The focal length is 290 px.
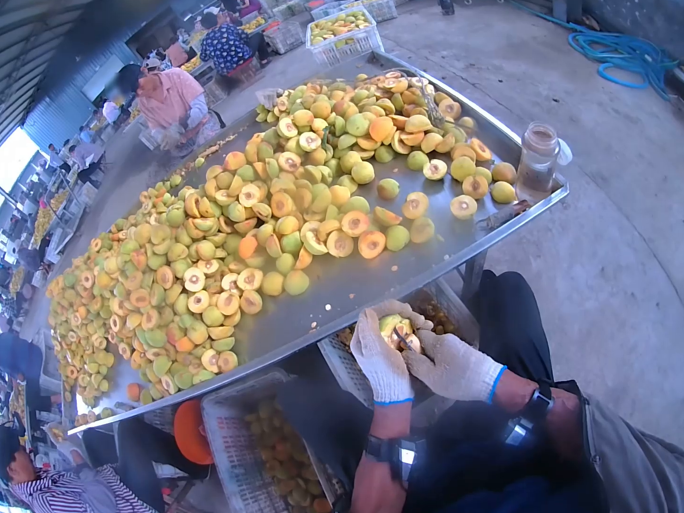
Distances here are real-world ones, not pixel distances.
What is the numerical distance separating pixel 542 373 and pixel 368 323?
0.33 m

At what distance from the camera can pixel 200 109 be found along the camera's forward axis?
4.331 ft

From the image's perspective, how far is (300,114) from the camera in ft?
2.57

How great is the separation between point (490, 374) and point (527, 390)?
59 millimetres

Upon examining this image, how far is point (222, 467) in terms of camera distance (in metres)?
0.68

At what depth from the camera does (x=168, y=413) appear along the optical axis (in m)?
1.00

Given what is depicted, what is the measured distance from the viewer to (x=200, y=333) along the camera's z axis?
67.0 centimetres

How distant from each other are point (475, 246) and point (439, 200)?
192 millimetres

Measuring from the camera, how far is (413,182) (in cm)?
74.3

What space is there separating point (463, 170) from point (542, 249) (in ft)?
1.93

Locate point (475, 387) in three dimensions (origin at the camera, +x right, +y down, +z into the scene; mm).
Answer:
(164, 163, 306)

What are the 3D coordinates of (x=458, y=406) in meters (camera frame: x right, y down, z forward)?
(0.223, 0.291, 0.476)

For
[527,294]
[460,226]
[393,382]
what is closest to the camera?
[393,382]

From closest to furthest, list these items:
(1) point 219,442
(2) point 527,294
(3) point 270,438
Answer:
(2) point 527,294, (1) point 219,442, (3) point 270,438

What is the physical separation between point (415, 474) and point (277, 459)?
2.564ft

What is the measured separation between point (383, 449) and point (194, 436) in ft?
3.00

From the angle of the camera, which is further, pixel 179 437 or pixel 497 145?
pixel 179 437

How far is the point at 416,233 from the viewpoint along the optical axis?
633 mm

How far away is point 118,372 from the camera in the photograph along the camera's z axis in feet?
2.81

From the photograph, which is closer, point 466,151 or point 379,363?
point 379,363

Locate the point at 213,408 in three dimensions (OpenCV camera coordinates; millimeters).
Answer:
(-452, 529, 839)

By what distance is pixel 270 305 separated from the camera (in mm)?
731

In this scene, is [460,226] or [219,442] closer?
[460,226]
